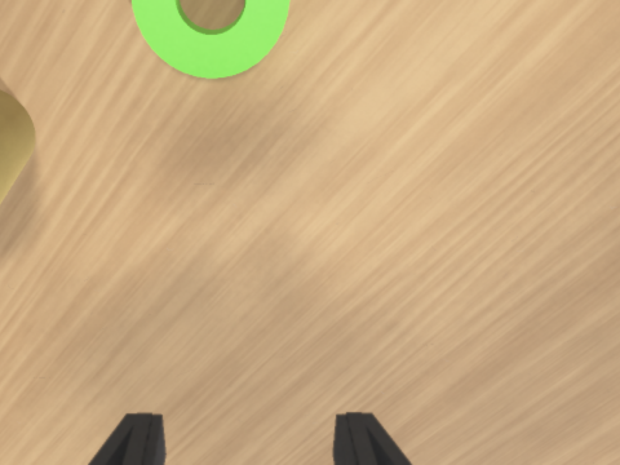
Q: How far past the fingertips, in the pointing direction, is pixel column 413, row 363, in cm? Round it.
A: around 23 cm
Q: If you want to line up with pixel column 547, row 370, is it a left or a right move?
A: right
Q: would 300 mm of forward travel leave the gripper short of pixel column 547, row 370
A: no
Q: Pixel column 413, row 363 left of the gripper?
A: no
